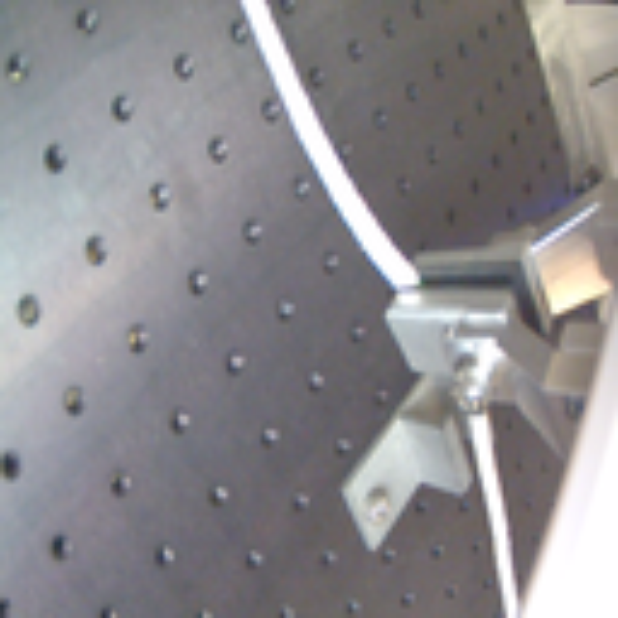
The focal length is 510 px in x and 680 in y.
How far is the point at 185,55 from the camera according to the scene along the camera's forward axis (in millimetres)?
163

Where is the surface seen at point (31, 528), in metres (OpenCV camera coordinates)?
(-0.083, 0.050, 0.134)

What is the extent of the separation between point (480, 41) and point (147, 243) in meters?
0.208

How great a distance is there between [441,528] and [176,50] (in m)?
0.203

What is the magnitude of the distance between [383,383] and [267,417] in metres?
0.058

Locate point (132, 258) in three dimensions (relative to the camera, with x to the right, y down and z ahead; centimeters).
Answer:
(-5.4, -1.2, 15.4)

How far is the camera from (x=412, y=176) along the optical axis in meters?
0.227

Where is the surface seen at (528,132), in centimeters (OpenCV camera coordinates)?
(14.0, -8.2, 29.0)

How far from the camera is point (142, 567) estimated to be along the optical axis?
154 millimetres

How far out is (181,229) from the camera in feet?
0.535

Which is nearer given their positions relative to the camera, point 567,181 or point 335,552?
point 335,552

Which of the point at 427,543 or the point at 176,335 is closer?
the point at 176,335

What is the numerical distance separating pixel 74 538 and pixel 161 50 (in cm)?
12.2

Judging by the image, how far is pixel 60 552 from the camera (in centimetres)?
14.2

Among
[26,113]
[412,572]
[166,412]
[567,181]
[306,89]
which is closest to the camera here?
[26,113]

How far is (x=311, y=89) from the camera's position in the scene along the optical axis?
0.635 ft

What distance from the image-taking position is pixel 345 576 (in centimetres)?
20.4

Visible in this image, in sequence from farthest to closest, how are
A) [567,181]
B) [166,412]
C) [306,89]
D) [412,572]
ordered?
[567,181], [412,572], [306,89], [166,412]

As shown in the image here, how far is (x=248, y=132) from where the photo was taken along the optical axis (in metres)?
0.178

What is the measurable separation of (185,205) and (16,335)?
0.063m

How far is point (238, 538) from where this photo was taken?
0.175 meters

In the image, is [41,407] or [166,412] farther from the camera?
[166,412]

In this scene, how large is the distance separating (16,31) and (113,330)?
7.6 centimetres
